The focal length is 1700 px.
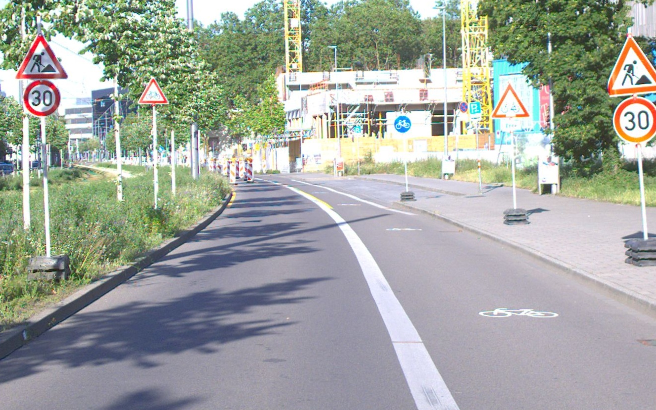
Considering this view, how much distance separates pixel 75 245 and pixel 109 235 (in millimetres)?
1738

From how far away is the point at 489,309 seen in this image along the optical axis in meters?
17.3

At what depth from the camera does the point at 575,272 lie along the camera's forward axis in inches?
879

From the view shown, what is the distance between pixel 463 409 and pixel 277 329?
15.5 ft

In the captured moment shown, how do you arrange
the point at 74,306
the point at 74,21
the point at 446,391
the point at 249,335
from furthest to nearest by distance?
1. the point at 74,21
2. the point at 74,306
3. the point at 249,335
4. the point at 446,391

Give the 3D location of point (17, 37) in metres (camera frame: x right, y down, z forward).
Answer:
(-4.24, -2.27, 23.07)

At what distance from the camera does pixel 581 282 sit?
20977 millimetres

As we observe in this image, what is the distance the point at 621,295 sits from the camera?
61.9 ft

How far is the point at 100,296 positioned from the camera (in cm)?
1760

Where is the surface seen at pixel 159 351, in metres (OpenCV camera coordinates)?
(-1.34, 1.15, 13.45)

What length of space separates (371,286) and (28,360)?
8.02 metres

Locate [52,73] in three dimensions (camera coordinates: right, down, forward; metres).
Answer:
(-3.03, -1.44, 18.60)

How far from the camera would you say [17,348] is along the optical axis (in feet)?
42.6

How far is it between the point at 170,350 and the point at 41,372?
59.5 inches

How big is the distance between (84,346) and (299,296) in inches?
213

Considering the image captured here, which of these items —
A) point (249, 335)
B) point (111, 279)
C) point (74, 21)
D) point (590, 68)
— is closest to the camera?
point (249, 335)

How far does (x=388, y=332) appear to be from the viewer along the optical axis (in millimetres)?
15000

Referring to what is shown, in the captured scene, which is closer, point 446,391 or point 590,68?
point 446,391

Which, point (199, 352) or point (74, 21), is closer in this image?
point (199, 352)

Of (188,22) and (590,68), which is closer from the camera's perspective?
(188,22)

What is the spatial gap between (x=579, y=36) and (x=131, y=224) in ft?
106

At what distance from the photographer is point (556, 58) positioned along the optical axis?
2101 inches

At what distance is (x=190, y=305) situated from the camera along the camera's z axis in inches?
697
